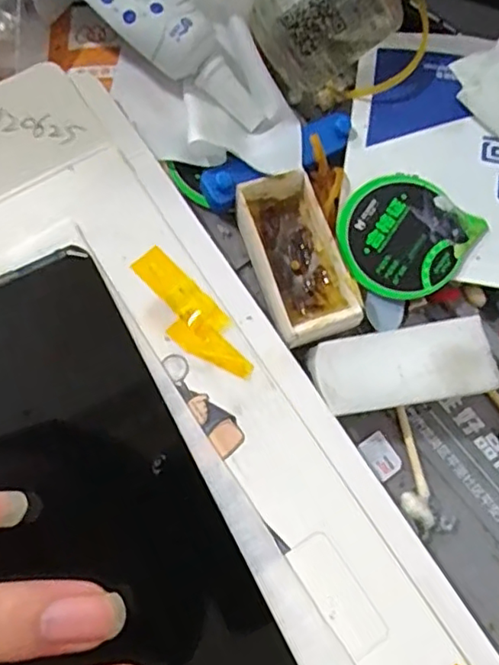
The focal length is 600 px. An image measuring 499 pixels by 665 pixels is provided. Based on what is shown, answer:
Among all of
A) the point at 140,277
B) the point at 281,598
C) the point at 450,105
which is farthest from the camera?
the point at 450,105

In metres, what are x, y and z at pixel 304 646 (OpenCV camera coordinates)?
(0.013, 0.077, 0.146)

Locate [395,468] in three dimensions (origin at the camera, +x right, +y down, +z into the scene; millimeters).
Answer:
(42, 39, 175)

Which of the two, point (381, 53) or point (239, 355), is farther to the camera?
point (381, 53)

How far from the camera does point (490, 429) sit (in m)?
0.18

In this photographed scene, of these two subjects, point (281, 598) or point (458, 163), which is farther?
point (458, 163)

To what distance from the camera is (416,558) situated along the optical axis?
0.524ft

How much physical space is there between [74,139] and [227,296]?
6.7 centimetres

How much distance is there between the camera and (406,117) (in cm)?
19.2

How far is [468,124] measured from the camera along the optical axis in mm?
191

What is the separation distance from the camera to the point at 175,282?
171 millimetres

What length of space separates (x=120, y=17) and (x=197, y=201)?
2.22 inches

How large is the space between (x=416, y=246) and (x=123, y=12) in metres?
0.11

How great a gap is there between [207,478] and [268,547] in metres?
0.02

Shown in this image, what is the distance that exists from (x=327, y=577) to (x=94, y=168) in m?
0.13

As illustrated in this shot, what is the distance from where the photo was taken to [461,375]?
0.16 m

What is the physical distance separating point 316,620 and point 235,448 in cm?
4.7

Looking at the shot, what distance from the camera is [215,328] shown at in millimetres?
168

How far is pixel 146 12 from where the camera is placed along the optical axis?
17.5 cm

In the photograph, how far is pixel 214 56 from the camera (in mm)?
181

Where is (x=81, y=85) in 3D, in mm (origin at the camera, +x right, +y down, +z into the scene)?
(-53, -77, 188)

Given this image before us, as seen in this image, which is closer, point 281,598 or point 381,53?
point 281,598

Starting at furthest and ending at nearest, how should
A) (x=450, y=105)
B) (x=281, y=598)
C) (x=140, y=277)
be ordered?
(x=450, y=105) → (x=140, y=277) → (x=281, y=598)
